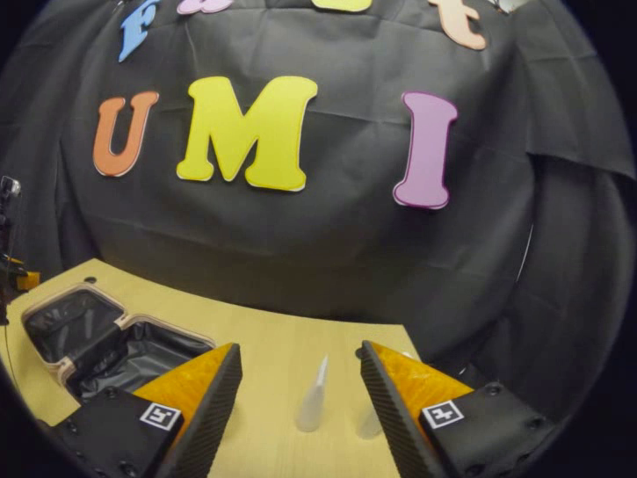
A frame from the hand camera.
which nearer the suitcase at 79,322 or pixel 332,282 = suitcase at 79,322
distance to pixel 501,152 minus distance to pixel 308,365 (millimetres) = 103
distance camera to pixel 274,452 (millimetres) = 343
